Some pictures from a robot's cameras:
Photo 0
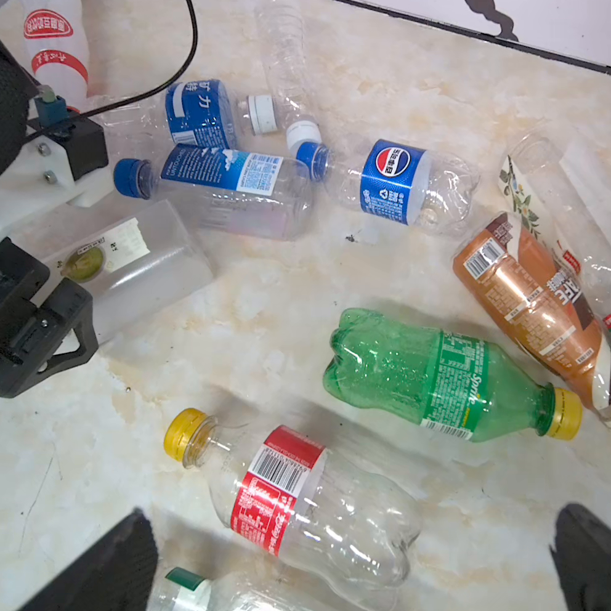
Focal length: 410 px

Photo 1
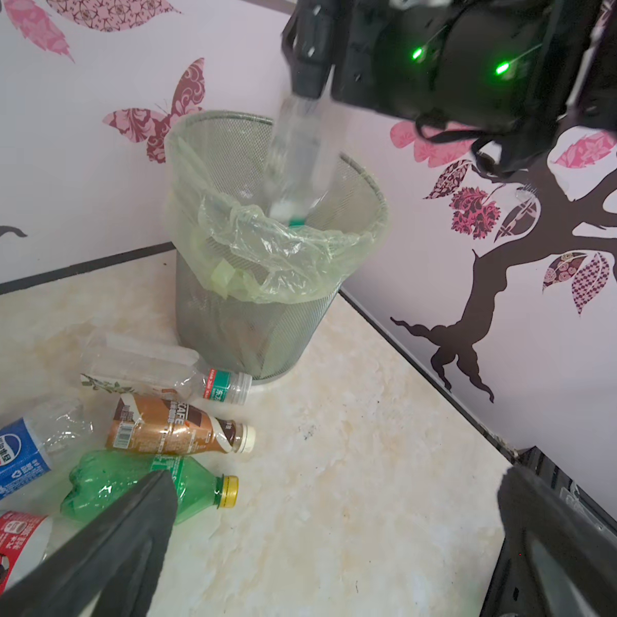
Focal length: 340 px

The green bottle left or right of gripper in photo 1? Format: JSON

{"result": "left"}

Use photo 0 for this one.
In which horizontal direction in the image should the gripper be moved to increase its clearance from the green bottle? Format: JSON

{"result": "left"}

